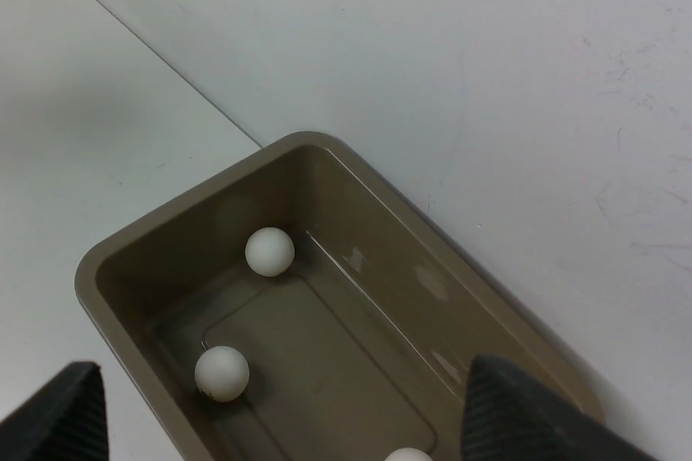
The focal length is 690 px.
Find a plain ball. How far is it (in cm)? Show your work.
Pixel: (268, 253)
Edge pixels: (252, 234), (287, 269)
Size in pixels = √((287 - 252)² + (269 - 234)²) = 49 px
True size ≈ 4.0 cm
Distance from the camera = focal length · true size / size in pixels = 690 · 4.0 / 49 = 56.3 cm
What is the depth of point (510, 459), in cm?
10.0
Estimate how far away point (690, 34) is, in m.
0.29
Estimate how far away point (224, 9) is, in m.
0.56
